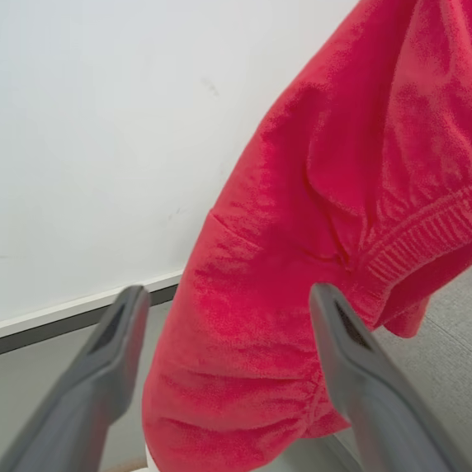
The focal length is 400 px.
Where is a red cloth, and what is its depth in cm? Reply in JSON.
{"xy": [379, 190], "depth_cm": 13.4}
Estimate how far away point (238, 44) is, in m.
0.640
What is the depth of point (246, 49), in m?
0.654
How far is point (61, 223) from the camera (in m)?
0.648
